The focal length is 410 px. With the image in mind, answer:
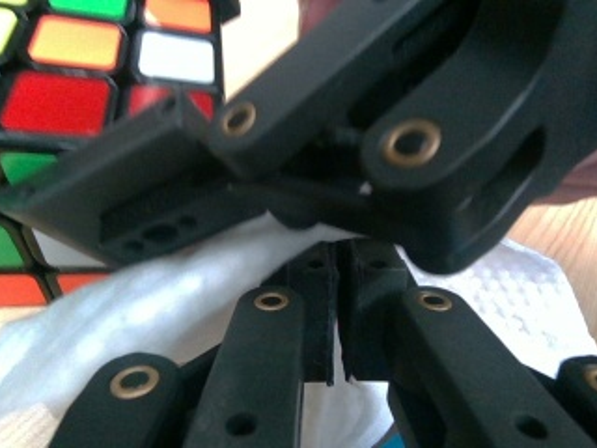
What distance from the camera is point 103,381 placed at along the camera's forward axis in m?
0.07

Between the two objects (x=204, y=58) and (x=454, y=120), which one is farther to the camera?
(x=204, y=58)

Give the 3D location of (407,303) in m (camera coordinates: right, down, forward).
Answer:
(0.022, 0.016, 0.082)

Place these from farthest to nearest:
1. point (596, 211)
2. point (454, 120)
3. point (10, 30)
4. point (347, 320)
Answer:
point (596, 211)
point (347, 320)
point (10, 30)
point (454, 120)

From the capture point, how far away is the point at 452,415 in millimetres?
61

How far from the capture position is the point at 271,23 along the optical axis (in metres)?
0.29

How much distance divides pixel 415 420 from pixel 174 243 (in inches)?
2.24

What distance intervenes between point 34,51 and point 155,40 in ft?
0.06

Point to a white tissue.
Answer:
(176,290)

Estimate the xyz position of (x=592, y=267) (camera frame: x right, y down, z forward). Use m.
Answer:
(0.158, 0.024, 0.219)

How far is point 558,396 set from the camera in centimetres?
6.8

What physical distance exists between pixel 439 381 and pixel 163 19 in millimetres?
79

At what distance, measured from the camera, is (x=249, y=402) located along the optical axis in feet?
0.19

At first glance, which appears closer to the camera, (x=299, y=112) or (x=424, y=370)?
(x=299, y=112)

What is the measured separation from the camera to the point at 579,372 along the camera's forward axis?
2.63 inches

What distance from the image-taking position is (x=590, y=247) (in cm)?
22.7

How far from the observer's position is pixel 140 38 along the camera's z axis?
68 mm
